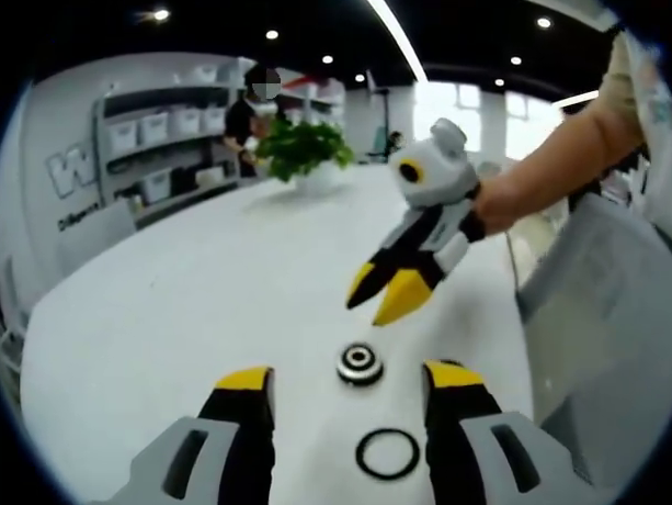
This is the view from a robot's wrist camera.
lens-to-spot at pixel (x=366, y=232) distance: 49.7 cm
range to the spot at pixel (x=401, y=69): 375.2 cm
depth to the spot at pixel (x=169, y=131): 147.8 cm
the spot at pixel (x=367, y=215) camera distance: 59.7 cm
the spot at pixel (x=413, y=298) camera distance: 16.9 cm
